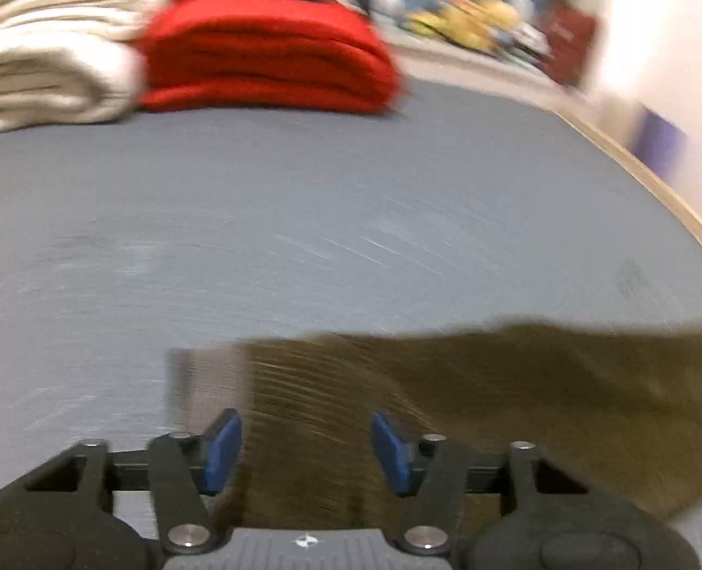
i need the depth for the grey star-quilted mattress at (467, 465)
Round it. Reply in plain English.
This photo doesn't show any grey star-quilted mattress.

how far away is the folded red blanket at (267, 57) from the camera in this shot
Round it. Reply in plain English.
Depth: 30 in.

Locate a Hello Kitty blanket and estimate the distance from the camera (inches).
I can't tell, because I don't see any Hello Kitty blanket.

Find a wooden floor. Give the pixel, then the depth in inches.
This image doesn't seem to have a wooden floor in it.

